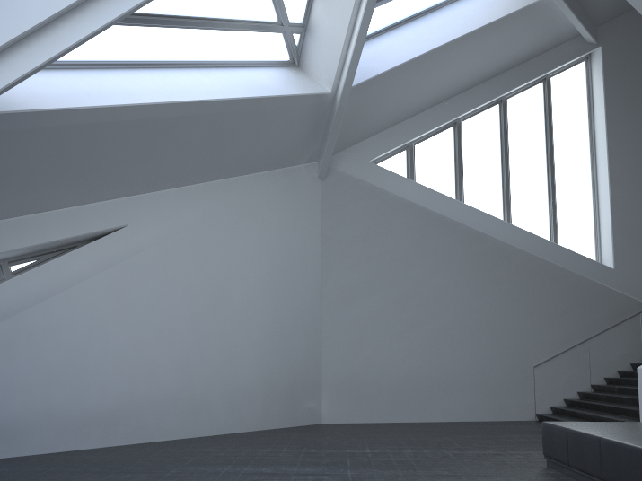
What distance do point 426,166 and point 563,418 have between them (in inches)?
268

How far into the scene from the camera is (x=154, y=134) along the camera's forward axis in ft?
42.9

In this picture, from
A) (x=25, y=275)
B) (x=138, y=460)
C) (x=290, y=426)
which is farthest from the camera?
(x=290, y=426)

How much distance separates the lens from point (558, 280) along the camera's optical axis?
19.8 meters

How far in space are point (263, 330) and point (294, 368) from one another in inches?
53.9

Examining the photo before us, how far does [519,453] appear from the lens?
467 inches

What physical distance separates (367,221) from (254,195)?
345cm

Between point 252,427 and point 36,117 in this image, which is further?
point 252,427

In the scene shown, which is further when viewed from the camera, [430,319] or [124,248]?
[430,319]

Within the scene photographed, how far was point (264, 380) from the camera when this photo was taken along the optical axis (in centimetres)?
1610

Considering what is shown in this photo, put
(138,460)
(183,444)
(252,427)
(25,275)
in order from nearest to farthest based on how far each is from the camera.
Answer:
(138,460)
(25,275)
(183,444)
(252,427)

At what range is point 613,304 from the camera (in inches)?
791

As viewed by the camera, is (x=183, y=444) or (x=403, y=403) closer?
(x=183, y=444)

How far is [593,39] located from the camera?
2084cm

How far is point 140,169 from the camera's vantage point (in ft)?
44.0

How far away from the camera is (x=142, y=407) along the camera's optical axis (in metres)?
13.2

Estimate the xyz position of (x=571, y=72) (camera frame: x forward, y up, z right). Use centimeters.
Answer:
(2152, 447, 665)

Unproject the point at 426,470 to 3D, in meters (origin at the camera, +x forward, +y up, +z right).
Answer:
(9.88, -2.85, 1.30)

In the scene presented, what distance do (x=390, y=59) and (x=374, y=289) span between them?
205 inches

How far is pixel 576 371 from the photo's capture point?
19.6 meters

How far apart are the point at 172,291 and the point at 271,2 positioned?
5724 millimetres

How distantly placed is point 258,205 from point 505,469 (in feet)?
26.9

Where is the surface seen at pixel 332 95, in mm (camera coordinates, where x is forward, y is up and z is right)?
(16926, 3068, 243)
